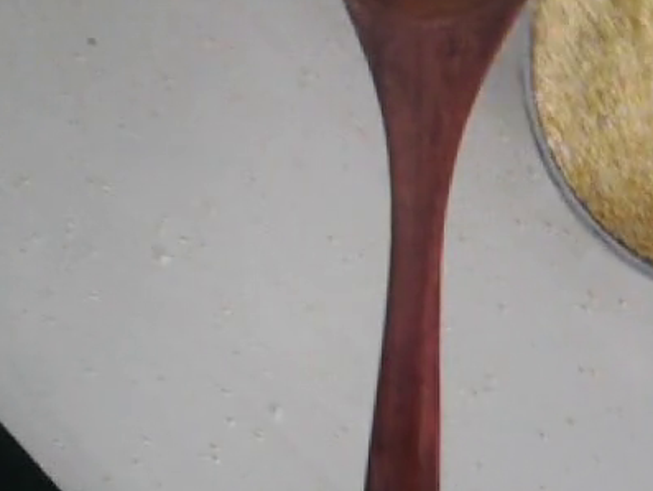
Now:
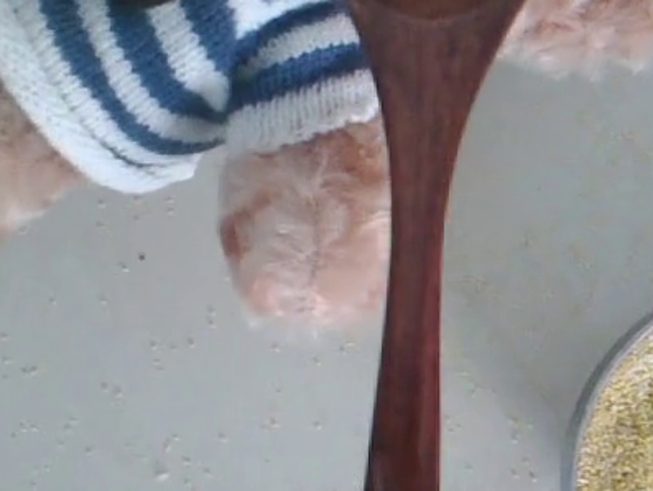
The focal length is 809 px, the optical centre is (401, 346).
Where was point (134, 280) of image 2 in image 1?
[93, 69]
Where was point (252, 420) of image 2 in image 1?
[235, 183]
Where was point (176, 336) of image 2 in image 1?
[145, 115]
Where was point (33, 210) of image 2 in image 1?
out of view
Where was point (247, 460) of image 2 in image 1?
[239, 224]
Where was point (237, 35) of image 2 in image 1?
out of view
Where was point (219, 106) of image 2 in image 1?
out of view
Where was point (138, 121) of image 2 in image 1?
out of view
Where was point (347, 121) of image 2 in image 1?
out of view
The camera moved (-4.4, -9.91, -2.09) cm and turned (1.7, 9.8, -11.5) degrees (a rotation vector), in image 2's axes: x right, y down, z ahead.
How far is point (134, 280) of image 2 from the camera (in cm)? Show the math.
Same point in image 1: (93, 69)
Lens distortion: small
With the camera's turn undone = (93, 69) rotated by (-1.7, -9.8, 11.5) degrees = (-7, 1)
Parallax in y = 1 − 280 = -279 px
Pixels from centre = 1 − 346 = -345 px
Depth = (focal length × move down − pixels from centre × move ahead) / parallax = (809 × (-9.91) − (-345) × (-2.09)) / (-279) = (-8017.19 − 721.05) / (-279) = -8738.24 / (-279) = 31.3 cm
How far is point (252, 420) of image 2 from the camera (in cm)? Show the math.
Same point in image 1: (235, 183)
Lens distortion: small
With the camera's turn undone = (235, 183) rotated by (-1.7, -9.8, 11.5) degrees = (122, 155)
Parallax in y = 155 − 420 = -265 px
Pixels from centre = 155 − 346 = -191 px
Depth = (focal length × move down − pixels from centre × move ahead) / parallax = (809 × (-9.91) − (-191) × (-2.09)) / (-265) = (-8017.19 − 399.19) / (-265) = -8416.38 / (-265) = 31.8 cm
